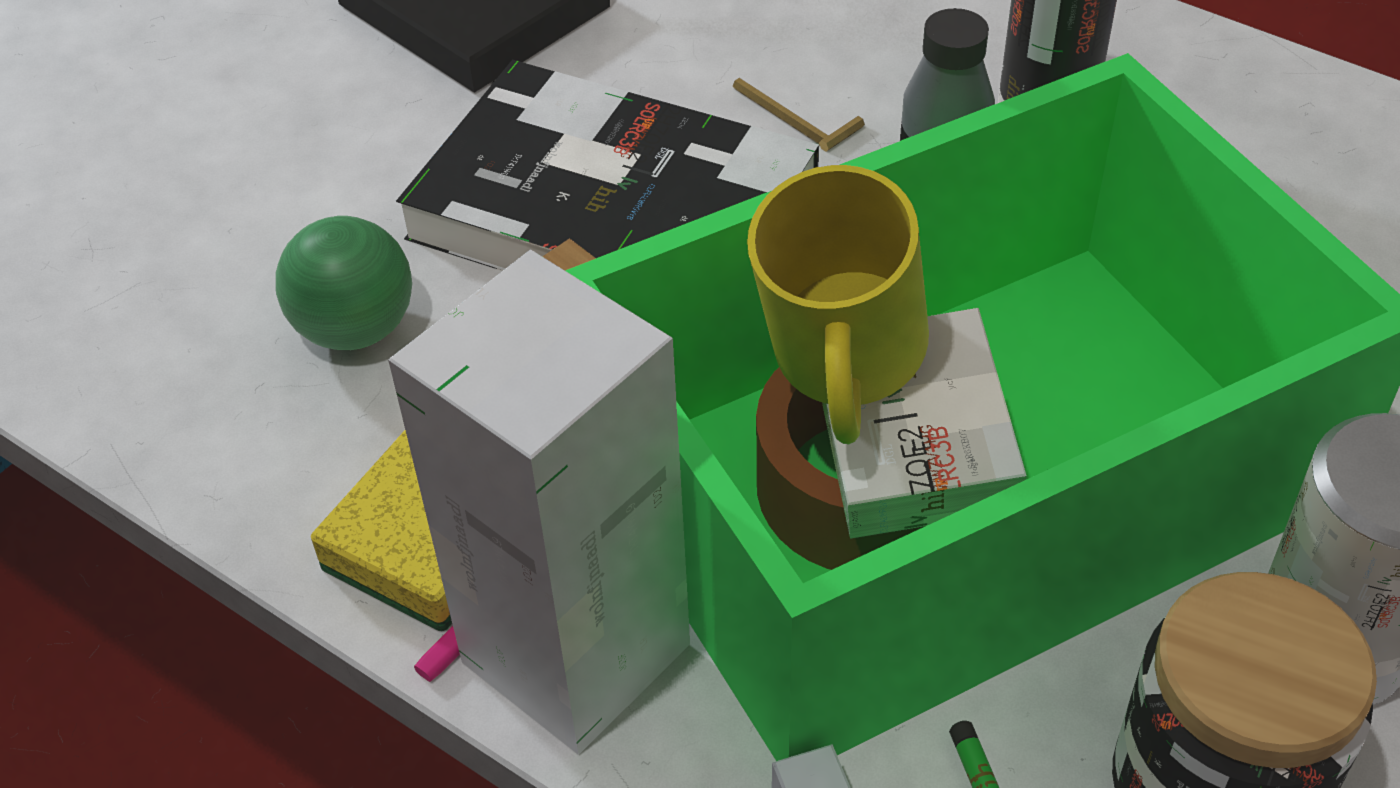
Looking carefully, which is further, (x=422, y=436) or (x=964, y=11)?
(x=964, y=11)

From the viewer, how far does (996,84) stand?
100.1 cm

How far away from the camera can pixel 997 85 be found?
100.0 centimetres

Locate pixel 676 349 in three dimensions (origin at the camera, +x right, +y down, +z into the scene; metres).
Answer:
(-0.011, -0.020, 0.797)

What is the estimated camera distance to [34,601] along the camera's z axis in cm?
151.1

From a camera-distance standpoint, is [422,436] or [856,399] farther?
[856,399]

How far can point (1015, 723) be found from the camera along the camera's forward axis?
0.728 m

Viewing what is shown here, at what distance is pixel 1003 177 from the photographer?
0.828 meters

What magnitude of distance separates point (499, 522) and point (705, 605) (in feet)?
0.436

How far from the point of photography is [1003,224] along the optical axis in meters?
0.854

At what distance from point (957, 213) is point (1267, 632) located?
273mm

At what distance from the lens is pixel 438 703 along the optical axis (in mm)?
742

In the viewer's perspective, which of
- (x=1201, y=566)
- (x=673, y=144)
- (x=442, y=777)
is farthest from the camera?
(x=442, y=777)

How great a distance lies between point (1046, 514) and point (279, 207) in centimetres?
48.4

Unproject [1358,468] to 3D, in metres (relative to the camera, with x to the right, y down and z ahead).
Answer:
(0.250, 0.028, 0.658)

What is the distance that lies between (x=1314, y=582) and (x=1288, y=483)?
0.085 m

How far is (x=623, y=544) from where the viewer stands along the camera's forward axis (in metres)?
0.659
